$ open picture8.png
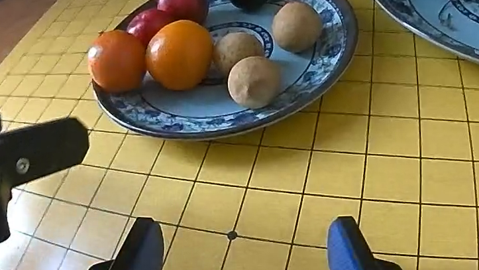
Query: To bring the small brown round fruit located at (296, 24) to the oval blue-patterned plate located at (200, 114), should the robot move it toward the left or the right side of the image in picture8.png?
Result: left
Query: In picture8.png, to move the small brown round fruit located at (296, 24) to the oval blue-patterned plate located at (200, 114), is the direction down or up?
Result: down
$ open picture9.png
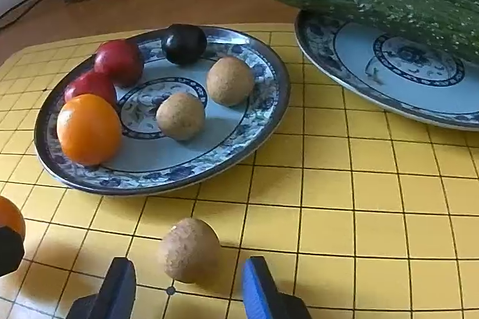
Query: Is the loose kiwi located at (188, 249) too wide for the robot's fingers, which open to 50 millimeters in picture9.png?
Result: no
